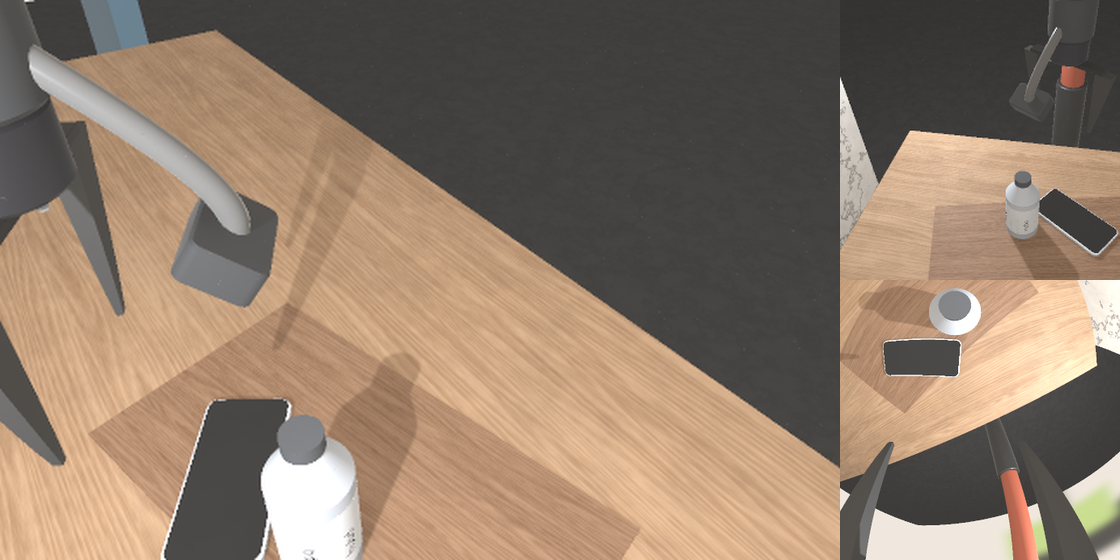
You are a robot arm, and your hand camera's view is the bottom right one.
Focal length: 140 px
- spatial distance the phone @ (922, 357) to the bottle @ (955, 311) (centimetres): 16.3
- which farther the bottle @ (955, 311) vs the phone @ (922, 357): phone
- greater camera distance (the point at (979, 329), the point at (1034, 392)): point at (1034, 392)
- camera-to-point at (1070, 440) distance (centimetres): 171.4
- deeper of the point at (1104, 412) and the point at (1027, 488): point at (1027, 488)
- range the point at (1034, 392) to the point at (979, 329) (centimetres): 20.0
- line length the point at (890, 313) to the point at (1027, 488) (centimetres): 296.4
